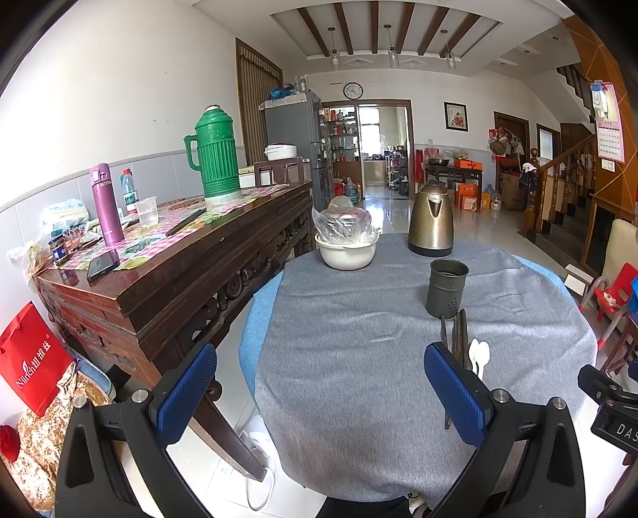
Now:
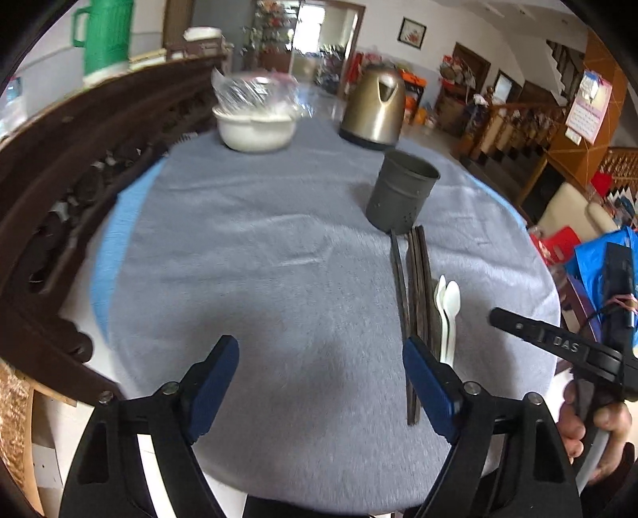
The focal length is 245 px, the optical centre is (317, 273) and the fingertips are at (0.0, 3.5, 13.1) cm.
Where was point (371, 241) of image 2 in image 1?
[428, 324]
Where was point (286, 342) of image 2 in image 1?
[371, 382]
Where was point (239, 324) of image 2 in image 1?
[344, 372]
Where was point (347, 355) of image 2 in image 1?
[408, 388]
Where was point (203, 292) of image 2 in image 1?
[322, 356]
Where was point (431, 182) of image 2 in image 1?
[462, 277]
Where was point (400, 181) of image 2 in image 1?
[442, 282]
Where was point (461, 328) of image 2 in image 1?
[489, 372]
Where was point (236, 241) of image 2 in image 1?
[342, 329]
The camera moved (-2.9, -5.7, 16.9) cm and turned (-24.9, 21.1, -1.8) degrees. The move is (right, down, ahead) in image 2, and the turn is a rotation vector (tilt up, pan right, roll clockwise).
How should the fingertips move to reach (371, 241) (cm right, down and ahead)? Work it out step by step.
In image 1: (428, 324)
Lens distortion: too large to triangulate
Estimated depth ≈ 31.3 cm
Right of the camera ≈ 7.1 cm
Down from the camera ≈ -4.2 cm
Offset = (right, down, depth) - fingertips = (7.1, -4.2, 31.3) - (0.0, 3.5, 13.1) = (7.1, -7.7, 18.2) cm
Between the fingers? no
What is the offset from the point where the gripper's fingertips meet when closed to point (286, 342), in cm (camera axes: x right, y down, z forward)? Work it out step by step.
In image 1: (371, 382)
Lens distortion: too large to triangulate
Estimated depth ≈ 21.1 cm
Right of the camera ≈ -2.8 cm
Down from the camera ≈ 6.1 cm
Offset = (right, down, depth) - fingertips = (-2.8, 6.1, 21.1) - (0.0, 3.5, 13.1) = (-2.8, 2.6, 8.0) cm
Between the fingers? no
